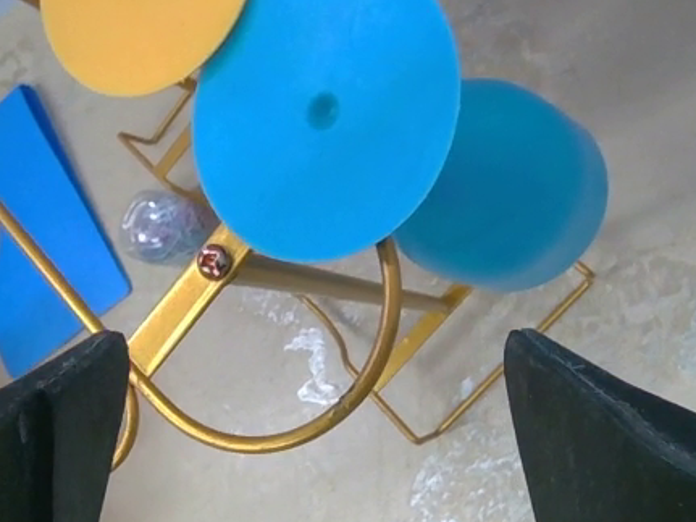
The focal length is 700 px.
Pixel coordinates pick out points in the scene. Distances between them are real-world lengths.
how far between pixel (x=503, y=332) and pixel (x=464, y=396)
It comes to 5.3cm.

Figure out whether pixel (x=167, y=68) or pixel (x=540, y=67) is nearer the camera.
Pixel (x=167, y=68), it seems.

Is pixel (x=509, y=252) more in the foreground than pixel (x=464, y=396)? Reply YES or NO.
YES

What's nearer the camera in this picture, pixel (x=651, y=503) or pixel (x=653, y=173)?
Looks like pixel (x=651, y=503).

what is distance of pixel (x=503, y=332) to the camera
Approximately 48.4cm.

